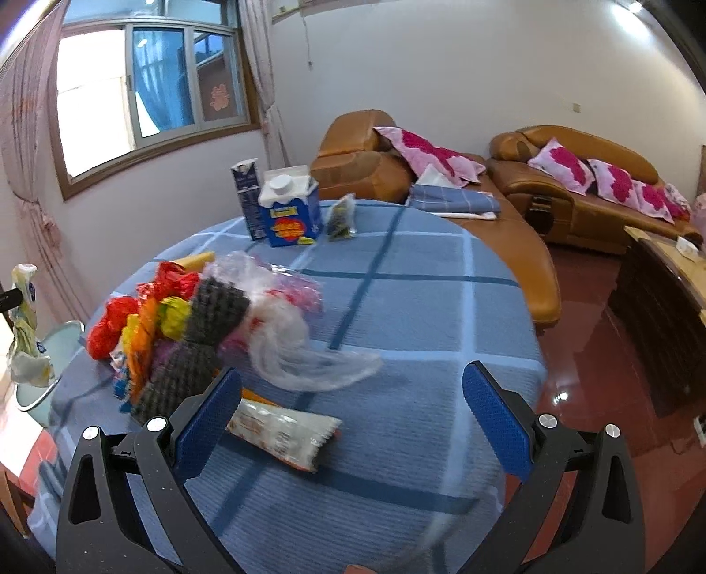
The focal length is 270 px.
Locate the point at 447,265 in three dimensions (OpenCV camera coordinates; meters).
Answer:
(0.108, -0.027, 0.288)

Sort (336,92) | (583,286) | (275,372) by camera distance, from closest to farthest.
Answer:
(275,372)
(583,286)
(336,92)

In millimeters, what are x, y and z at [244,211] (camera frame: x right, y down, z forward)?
(-169, -126, 404)

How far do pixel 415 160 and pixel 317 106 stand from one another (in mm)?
1552

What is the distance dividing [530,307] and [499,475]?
68.3 cm

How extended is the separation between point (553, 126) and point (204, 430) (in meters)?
2.719

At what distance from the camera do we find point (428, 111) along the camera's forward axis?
1.961 m

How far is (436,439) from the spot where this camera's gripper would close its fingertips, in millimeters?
70

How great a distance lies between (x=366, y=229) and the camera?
0.400 meters

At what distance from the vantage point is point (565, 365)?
0.806 metres

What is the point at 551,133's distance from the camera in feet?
4.937

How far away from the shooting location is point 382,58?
176.2 cm

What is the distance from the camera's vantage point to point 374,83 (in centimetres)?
193.2

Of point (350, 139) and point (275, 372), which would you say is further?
point (350, 139)

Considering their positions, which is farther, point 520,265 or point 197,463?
point 520,265

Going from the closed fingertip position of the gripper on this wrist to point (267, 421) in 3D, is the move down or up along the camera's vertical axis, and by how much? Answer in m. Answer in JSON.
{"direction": "down", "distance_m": 0.036}

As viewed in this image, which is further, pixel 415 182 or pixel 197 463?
pixel 415 182

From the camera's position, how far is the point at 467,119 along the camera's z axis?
74.66 inches

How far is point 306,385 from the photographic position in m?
0.179

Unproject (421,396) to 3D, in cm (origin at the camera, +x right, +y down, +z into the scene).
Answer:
(4.6, 6.9, 16.2)

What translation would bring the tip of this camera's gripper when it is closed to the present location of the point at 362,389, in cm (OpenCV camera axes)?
(0.8, 3.1, 4.8)

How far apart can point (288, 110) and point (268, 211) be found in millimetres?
2492

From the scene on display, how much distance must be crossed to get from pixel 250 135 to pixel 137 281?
7.173 feet

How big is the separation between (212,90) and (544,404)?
2805 millimetres

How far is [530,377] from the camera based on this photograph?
15.5cm

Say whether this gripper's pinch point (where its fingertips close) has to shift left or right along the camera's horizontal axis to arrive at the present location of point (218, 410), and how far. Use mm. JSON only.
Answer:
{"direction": "left", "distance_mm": 49}

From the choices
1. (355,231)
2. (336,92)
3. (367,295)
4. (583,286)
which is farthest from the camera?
(336,92)
